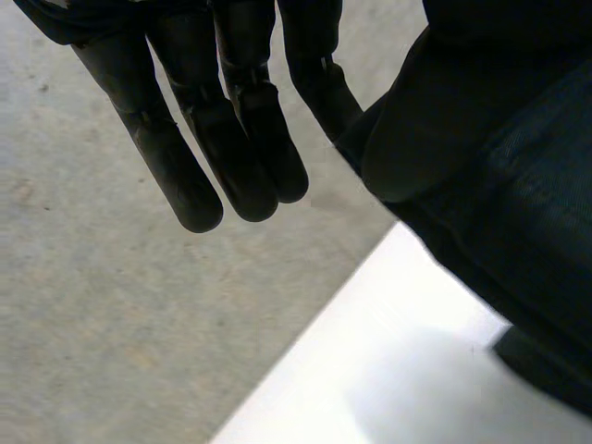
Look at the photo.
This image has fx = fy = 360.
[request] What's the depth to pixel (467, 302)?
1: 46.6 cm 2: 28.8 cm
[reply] 2
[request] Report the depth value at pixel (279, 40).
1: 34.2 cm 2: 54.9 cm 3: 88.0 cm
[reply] 2
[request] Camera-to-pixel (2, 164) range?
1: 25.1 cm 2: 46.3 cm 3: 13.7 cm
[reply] 2
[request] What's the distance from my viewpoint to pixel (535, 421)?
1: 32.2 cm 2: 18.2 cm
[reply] 2
